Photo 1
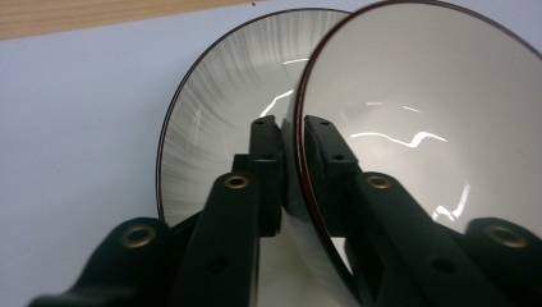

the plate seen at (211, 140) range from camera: 12.7 cm
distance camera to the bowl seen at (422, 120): 15.5 cm
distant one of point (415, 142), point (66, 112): point (415, 142)
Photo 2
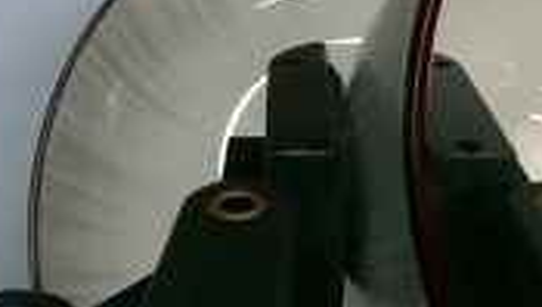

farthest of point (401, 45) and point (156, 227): point (156, 227)
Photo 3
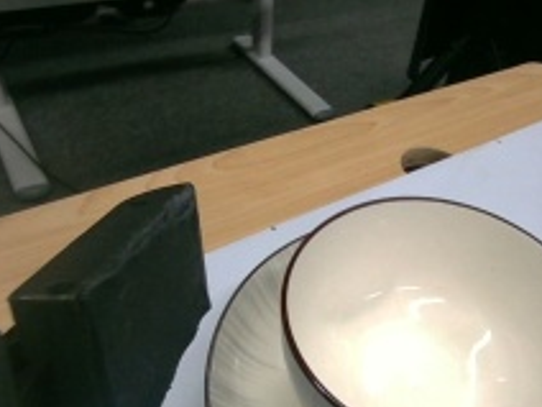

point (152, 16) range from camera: 202.2 cm
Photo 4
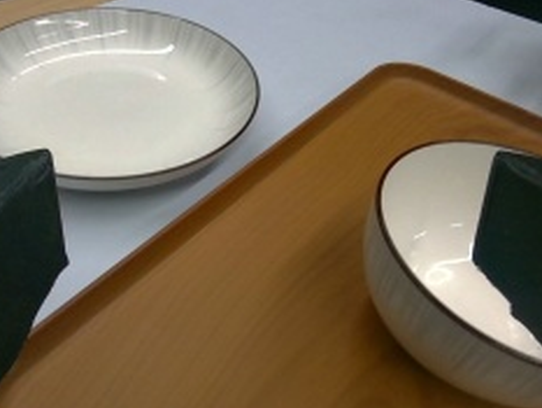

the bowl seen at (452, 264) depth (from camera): 25.0 cm
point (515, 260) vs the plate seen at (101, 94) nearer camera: point (515, 260)
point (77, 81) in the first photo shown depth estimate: 13.7 cm
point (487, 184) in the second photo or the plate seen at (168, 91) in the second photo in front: point (487, 184) in the second photo
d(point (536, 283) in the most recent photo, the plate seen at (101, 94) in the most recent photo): 30.1 cm
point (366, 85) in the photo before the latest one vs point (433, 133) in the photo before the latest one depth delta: 130.9 cm
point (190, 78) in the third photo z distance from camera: 175.1 cm
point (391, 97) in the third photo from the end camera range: 8.8 cm
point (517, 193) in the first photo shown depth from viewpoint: 13.5 cm
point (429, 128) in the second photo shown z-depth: 8.4 cm
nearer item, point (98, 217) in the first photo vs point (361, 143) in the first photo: point (98, 217) in the first photo
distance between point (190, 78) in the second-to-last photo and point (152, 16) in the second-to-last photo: 40.5 cm
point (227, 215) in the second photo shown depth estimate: 7.4 cm
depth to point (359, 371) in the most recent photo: 22.0 cm
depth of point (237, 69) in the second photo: 17.9 cm
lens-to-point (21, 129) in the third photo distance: 147.6 cm
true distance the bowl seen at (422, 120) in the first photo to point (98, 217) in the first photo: 16.9 cm
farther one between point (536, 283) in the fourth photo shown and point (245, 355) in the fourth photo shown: point (245, 355) in the fourth photo shown
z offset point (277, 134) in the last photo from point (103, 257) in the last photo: 9.1 cm
